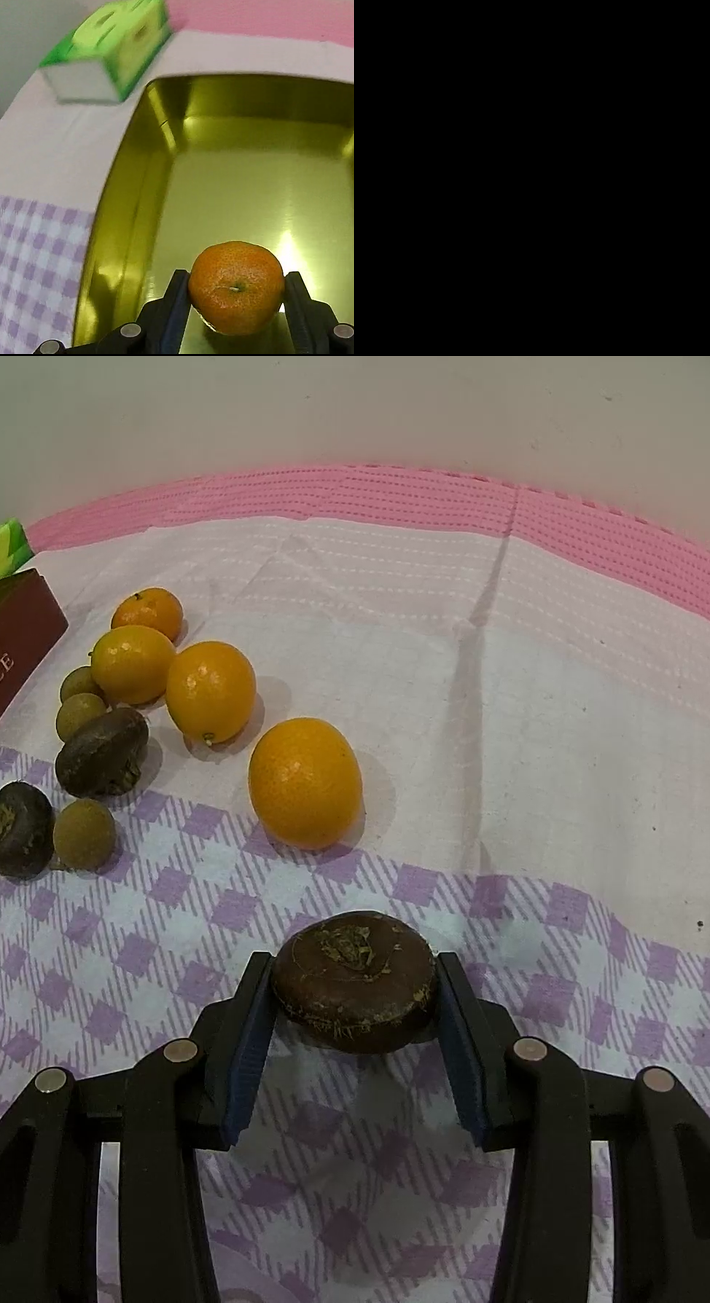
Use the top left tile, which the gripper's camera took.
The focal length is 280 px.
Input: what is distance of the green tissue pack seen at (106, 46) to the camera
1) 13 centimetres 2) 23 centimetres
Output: 2)
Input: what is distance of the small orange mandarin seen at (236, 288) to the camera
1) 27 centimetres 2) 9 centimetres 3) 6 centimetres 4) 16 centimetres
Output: 2)
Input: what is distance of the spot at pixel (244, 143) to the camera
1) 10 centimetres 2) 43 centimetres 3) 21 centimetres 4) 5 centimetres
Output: 3)
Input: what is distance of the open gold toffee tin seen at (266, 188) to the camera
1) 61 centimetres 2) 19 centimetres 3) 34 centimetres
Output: 2)
